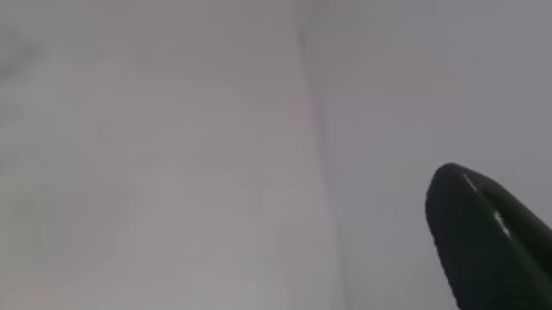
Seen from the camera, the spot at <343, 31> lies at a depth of 54.8 cm.
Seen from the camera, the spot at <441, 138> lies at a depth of 39.4 cm.
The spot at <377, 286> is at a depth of 44.2 cm.
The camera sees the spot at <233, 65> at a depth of 60.1 cm.
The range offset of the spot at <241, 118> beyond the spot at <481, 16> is 19.2 cm.
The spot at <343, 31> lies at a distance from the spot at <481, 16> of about 18.8 cm.
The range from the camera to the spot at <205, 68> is 58.8 cm.
